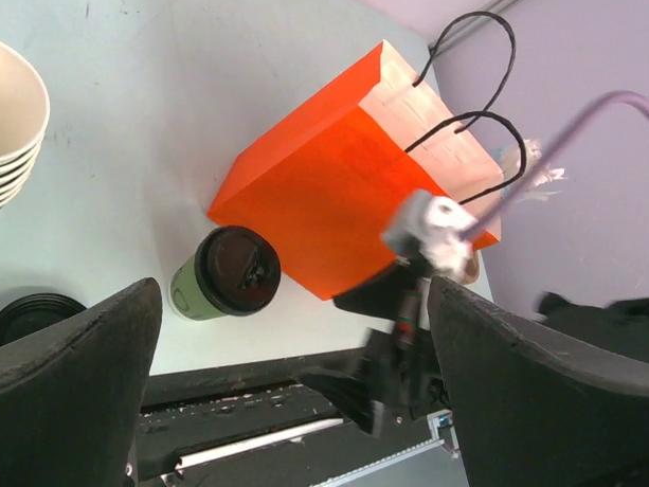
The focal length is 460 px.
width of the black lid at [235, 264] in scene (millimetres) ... 85
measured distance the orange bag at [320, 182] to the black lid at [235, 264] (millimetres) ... 116
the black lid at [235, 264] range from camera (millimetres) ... 430
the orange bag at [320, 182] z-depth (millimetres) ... 454
